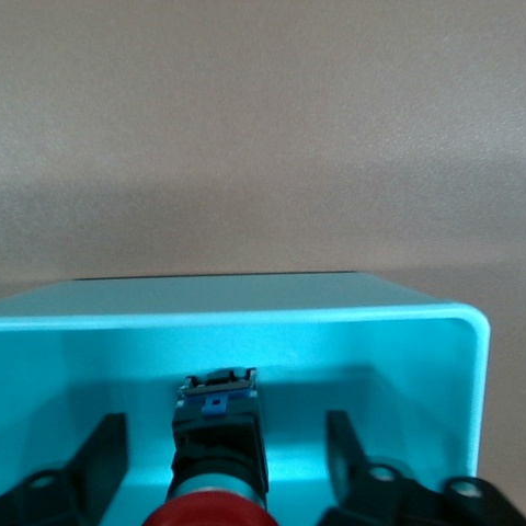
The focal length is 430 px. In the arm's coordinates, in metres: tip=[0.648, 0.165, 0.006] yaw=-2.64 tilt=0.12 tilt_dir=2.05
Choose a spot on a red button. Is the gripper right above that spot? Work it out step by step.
Red button: pixel (216, 439)
Spot straight below the gripper: (230, 405)
Gap right in the image ≈ -0.001 m
Gap up in the image ≈ 0.014 m (measured parallel to the ground, though from here the point appears below the landing spot)
Image right, in the arm's axes = (cos(yaw), sin(yaw)) = (cos(-2.64), sin(-2.64)) = (-0.877, -0.481)
Image up, in the arm's axes = (-sin(yaw), cos(yaw)) = (0.481, -0.877)
Move = gap right × image right + gap up × image up = -0.001 × (-0.877, -0.481) + 0.014 × (0.481, -0.877) = (0.008, -0.012) m
New position = tip + move = (0.648, 0.165) + (0.008, -0.012) = (0.656, 0.153) m
Distance to move = √(0.008² + (-0.012)²) = 0.014 m
Lined up (within 0.02 m)? 0.014 < 0.02, so yes
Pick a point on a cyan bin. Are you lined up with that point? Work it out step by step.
Cyan bin: pixel (9, 363)
Spot straight below the gripper: (230, 405)
Gap right in the image ≈ -0.070 m
Gap up in the image ≈ 0.037 m
Image right, in the arm's axes = (cos(yaw), sin(yaw)) = (cos(-2.64), sin(-2.64)) = (-0.877, -0.481)
Image up, in the arm's axes = (-sin(yaw), cos(yaw)) = (0.481, -0.877)
Move = gap right × image right + gap up × image up = -0.070 × (-0.877, -0.481) + 0.037 × (0.481, -0.877) = (0.079, 0.001) m
New position = tip + move = (0.648, 0.165) + (0.079, 0.001) = (0.727, 0.166) m
Distance to move = √(0.079² + 0.001²) = 0.079 m
Lined up (within 0.02 m)? 0.079 ≥ 0.02, so no
